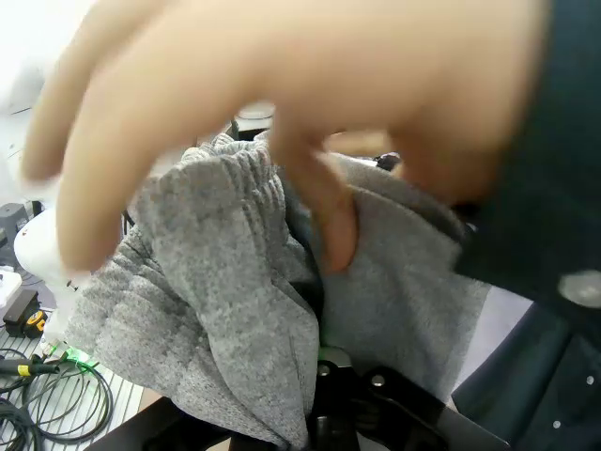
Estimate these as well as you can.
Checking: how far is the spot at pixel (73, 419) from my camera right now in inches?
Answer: 21.1
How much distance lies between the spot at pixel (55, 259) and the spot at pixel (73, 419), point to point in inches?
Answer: 13.8
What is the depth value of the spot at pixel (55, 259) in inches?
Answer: 21.2
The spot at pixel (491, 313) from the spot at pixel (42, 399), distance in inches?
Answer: 103.6
